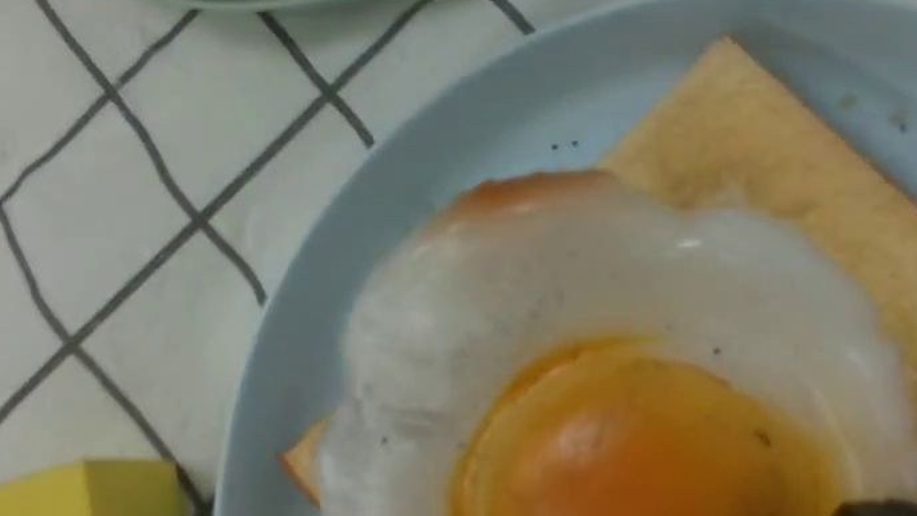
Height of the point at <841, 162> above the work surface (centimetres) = 1.9
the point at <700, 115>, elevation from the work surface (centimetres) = 2.0
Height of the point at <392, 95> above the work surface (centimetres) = 0.0
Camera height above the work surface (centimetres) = 24.1
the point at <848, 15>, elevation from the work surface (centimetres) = 1.7
